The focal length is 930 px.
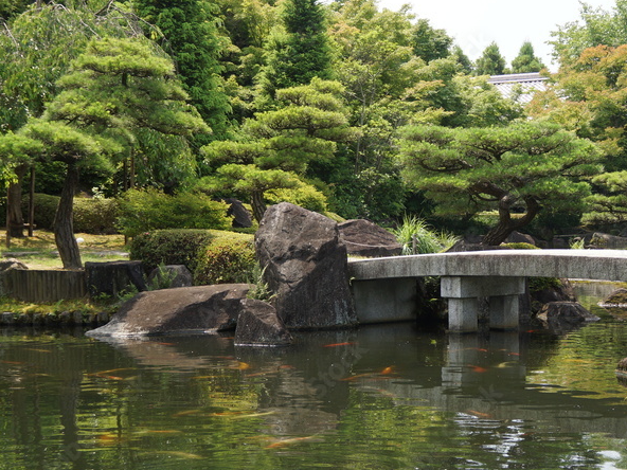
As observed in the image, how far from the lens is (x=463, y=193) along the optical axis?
71.3ft

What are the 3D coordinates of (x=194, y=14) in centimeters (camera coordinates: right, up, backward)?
(-318, 591, -2520)

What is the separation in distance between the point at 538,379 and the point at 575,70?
2343cm

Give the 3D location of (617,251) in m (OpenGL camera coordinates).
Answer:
(4.77, -0.26, -14.31)

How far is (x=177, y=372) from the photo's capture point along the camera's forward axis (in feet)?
39.3

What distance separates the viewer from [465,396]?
10.3 meters

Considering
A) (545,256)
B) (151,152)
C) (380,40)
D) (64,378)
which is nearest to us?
(64,378)

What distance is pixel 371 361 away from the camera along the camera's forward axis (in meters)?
13.0

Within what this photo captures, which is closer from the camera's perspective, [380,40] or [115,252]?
[115,252]

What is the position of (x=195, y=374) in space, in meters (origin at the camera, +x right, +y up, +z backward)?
(-1.50, -1.77, -11.80)

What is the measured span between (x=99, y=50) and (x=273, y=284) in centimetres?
604

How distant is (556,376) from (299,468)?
16.9 feet

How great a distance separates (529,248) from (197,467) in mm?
15776

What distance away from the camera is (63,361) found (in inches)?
513

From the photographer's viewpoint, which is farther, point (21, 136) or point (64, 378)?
point (21, 136)

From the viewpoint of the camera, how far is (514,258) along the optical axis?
48.4 feet

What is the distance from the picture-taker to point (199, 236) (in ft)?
60.2

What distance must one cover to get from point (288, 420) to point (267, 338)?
551 cm

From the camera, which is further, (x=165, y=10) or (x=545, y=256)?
(x=165, y=10)

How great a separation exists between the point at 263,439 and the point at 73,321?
967cm

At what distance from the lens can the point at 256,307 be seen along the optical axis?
1486 cm

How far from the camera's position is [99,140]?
17169mm

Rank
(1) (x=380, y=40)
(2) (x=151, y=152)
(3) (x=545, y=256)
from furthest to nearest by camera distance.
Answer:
(1) (x=380, y=40) > (2) (x=151, y=152) > (3) (x=545, y=256)
